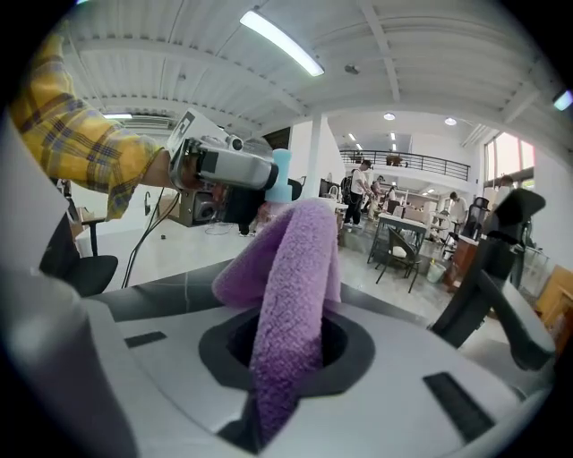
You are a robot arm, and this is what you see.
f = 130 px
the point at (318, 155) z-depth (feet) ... 8
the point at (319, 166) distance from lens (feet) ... 9
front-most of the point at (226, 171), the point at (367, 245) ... point at (226, 171)
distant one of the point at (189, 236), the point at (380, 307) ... point at (189, 236)
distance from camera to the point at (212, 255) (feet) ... 6
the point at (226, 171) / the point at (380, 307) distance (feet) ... 1
